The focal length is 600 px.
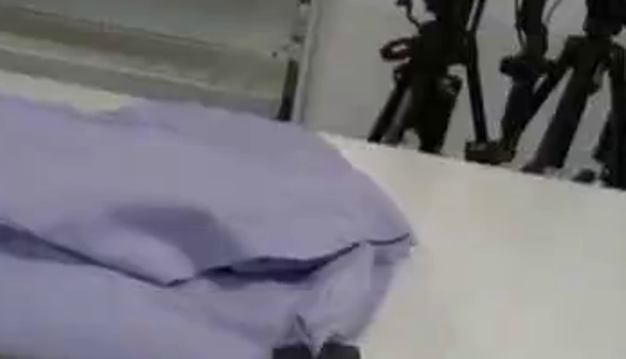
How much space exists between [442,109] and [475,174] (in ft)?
1.479

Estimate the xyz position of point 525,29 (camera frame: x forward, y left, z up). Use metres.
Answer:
(1.025, -0.355, 0.248)

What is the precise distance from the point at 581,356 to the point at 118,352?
0.215m

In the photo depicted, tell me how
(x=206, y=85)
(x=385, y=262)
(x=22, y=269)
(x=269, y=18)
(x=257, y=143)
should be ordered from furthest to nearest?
(x=269, y=18)
(x=206, y=85)
(x=257, y=143)
(x=385, y=262)
(x=22, y=269)

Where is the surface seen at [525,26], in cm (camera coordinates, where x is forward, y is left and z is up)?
(102.7, -35.5, 25.4)

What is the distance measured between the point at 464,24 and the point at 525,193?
1.587 feet

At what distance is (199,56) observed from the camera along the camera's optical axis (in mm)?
1204

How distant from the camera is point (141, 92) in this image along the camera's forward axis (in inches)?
37.75

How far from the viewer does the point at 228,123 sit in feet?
1.761

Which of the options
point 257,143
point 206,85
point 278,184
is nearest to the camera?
point 278,184

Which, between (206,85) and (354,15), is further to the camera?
(354,15)

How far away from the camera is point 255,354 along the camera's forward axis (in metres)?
0.237

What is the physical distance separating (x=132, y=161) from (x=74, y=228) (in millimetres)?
105

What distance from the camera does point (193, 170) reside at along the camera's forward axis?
1.305ft

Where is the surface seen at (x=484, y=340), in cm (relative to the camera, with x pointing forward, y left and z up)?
(28.2, -8.2, -7.7)

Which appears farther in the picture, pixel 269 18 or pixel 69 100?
pixel 269 18

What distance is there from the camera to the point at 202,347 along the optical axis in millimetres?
233

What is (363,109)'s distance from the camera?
135.3cm

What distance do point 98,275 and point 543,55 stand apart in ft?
3.049

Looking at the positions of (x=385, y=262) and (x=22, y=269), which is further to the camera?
(x=385, y=262)

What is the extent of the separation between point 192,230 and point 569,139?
96.5cm

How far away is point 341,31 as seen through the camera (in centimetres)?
129.3

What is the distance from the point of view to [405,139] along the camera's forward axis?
3.496 feet
